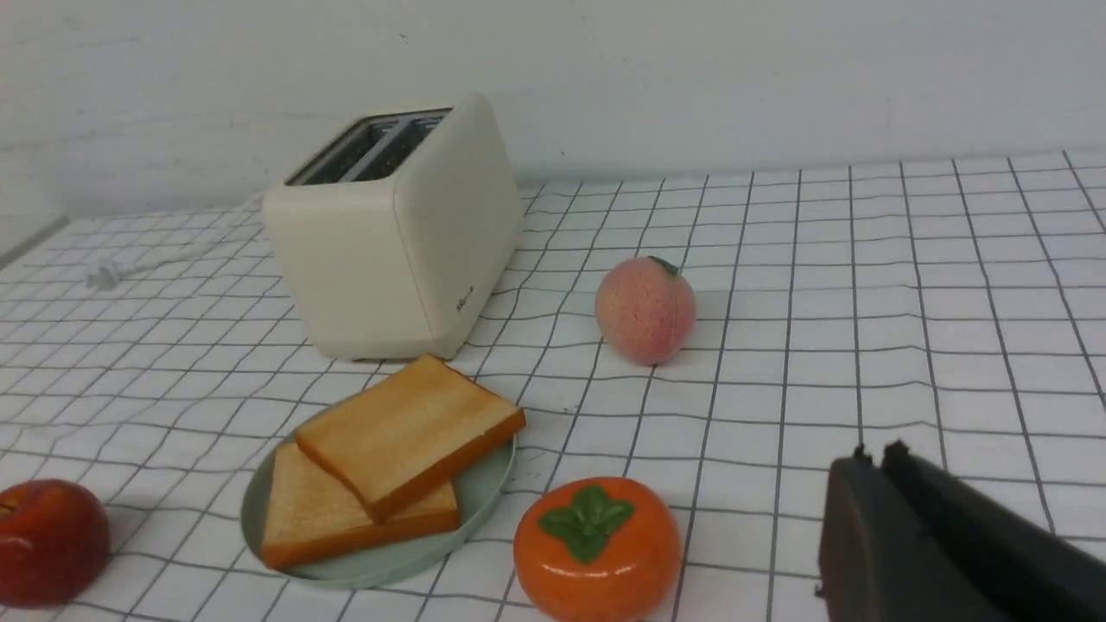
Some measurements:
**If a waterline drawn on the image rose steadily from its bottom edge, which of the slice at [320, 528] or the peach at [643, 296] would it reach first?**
the slice

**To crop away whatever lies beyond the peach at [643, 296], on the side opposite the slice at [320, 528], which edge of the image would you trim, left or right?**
right

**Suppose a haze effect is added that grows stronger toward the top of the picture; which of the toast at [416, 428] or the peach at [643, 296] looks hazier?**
the peach

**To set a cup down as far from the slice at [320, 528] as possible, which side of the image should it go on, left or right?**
right

